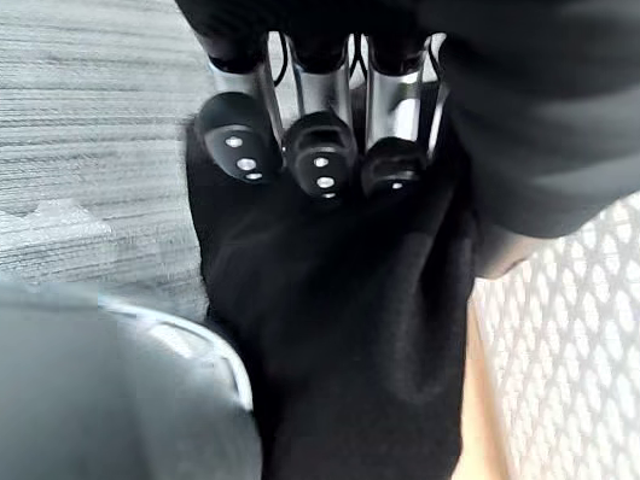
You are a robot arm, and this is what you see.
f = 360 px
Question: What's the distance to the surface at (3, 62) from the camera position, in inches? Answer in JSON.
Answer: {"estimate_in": 20.2}

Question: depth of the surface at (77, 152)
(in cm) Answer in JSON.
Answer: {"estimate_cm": 52.6}

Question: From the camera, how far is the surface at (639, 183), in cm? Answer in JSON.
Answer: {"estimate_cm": 6.8}

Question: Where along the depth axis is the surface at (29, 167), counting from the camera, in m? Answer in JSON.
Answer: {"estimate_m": 0.503}

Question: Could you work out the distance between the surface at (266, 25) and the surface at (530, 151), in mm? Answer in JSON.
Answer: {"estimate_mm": 59}

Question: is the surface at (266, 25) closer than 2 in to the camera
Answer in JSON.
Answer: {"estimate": false}

